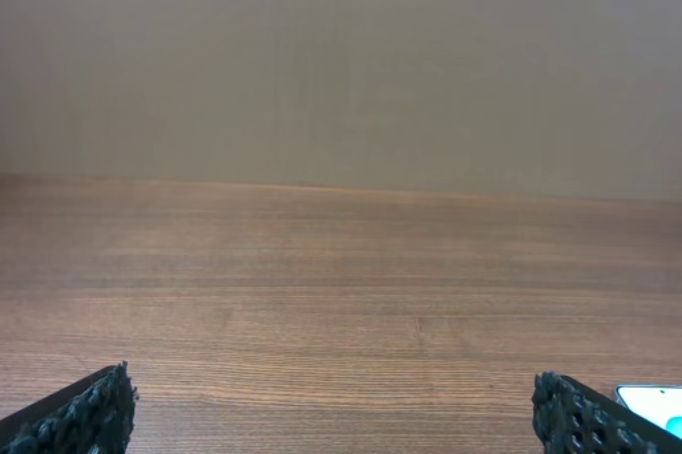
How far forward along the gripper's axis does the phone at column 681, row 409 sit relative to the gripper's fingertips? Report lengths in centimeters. About 15.1 cm along the axis.
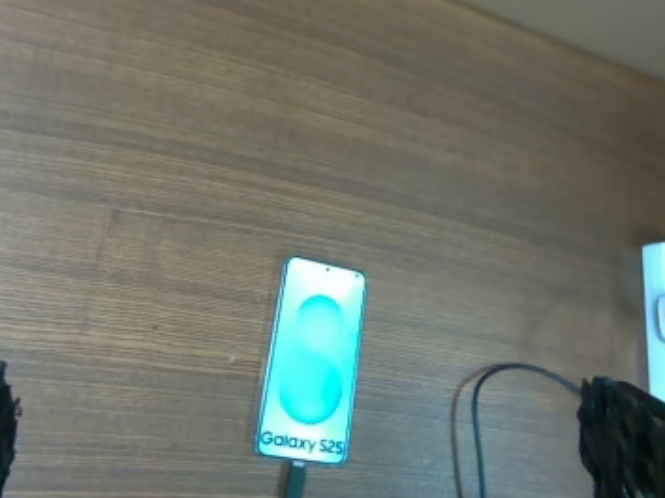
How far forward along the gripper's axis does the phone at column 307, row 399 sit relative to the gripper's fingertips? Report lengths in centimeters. About 26.5 cm along the axis.
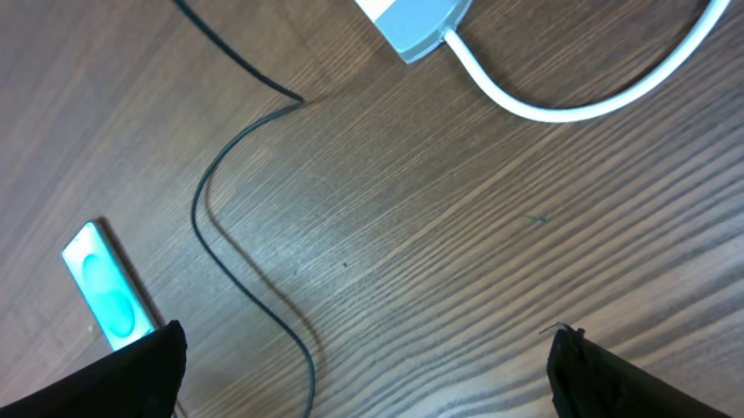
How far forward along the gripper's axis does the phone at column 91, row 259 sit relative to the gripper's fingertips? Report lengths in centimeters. About 25.3 cm along the axis.
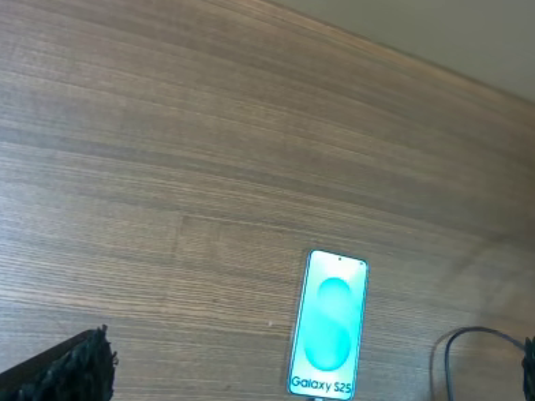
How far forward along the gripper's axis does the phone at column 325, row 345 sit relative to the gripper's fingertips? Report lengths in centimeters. About 27.0 cm along the axis.
